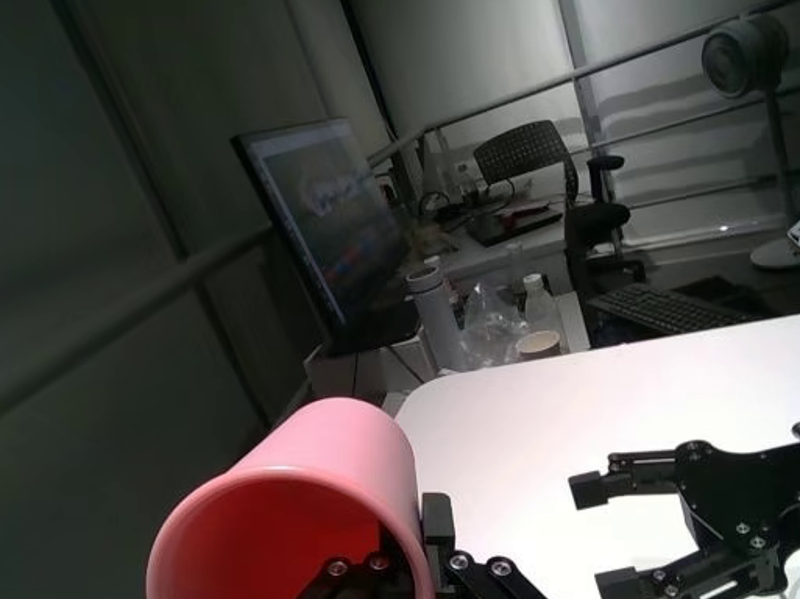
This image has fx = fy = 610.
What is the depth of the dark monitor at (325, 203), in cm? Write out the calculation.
Real size ≈ 36.9 cm
Endpoints: (287, 128), (375, 299)
Size in pixels = √((375 − 287)² + (299 − 128)²) = 192 px
Distance from the camera = focal length × real size ÷ size in pixels = 610 × 36.9 ÷ 192 = 117.2 cm
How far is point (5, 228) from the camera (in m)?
0.94
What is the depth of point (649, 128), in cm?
284.6
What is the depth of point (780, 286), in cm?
246.0
